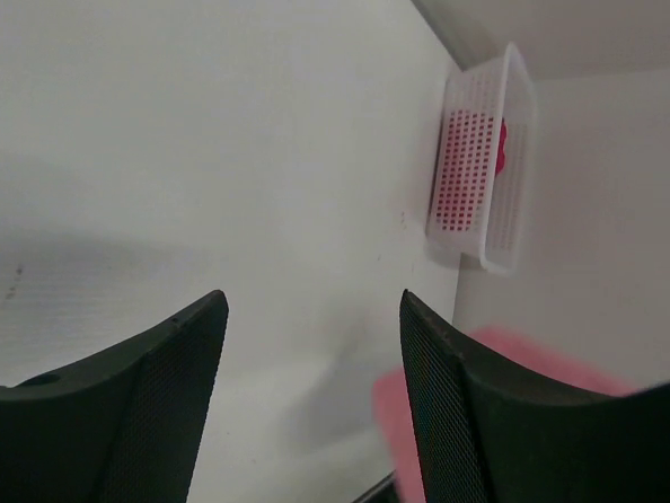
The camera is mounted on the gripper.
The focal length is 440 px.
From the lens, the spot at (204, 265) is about 350 millimetres away.
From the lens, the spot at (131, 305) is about 300 millimetres away.
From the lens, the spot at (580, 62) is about 758 millimetres away.
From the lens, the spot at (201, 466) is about 369 millimetres away.
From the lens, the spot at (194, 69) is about 321 millimetres away.
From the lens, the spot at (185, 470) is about 110 millimetres away.
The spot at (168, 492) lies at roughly 99 millimetres from the camera.
